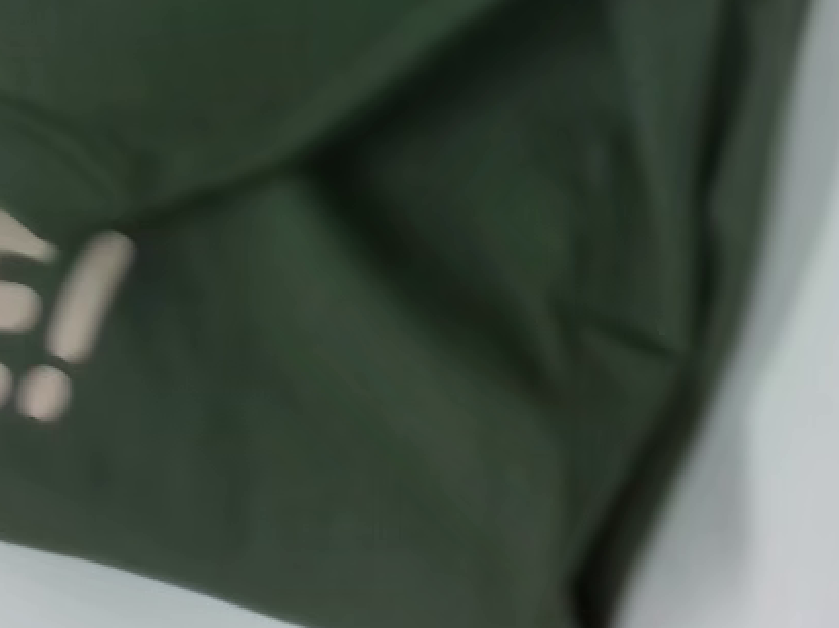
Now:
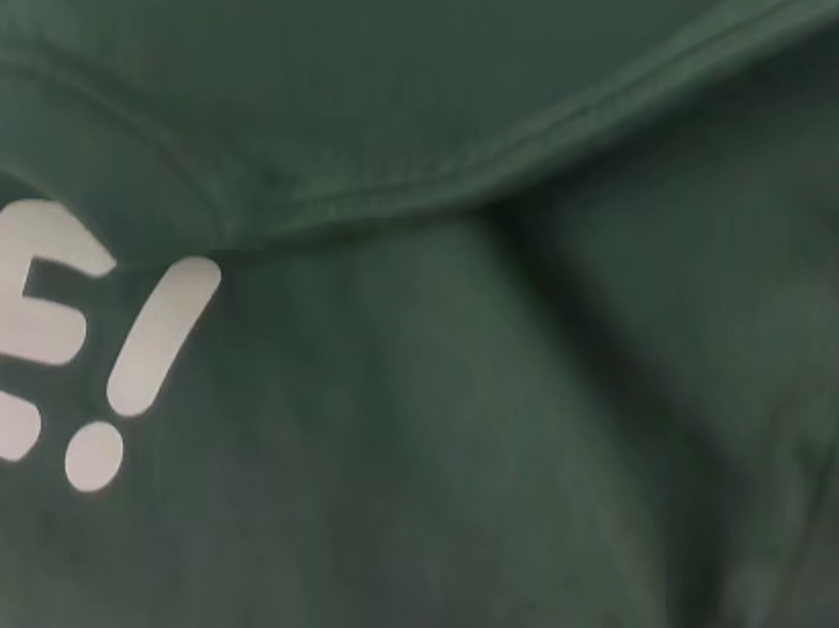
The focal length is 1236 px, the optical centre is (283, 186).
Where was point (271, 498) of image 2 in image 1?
[174, 403]
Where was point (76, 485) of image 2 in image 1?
[38, 418]
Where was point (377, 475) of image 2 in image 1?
[248, 374]
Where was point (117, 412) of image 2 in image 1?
[62, 358]
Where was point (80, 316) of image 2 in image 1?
[31, 290]
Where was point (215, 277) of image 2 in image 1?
[129, 247]
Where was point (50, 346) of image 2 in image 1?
[9, 316]
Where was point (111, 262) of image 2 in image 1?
[42, 244]
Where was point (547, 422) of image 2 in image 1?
[363, 316]
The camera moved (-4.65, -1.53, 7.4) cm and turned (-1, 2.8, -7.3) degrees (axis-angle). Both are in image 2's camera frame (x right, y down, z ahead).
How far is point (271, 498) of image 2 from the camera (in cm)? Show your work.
In image 1: (174, 403)
Lens distortion: small
Corrected for the turn = (174, 403) rotated by (1, -2.8, 7.3) degrees = (88, 363)
Parallax in x = 88 - 271 = -183 px
Pixels from centre = 88 - 283 = -195 px
Depth = (focal length · move right - pixels from centre · move ahead) / parallax = (1236 · (-4.65) - (-195) · 7.4) / (-183) = (-5747.4 - (-1443)) / (-183) = -4304.4 / (-183) = 23.5 cm
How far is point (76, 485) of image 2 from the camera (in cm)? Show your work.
In image 1: (38, 418)
Lens distortion: small
Corrected for the turn = (38, 418) rotated by (1, -2.8, 7.3) degrees = (-51, 361)
Parallax in x = -51 - 76 = -127 px
Pixels from centre = -51 - 283 = -334 px
Depth = (focal length · move right - pixels from centre · move ahead) / parallax = (1236 · (-4.65) - (-334) · 7.4) / (-127) = (-5747.4 - (-2471.6)) / (-127) = -3275.8 / (-127) = 25.8 cm
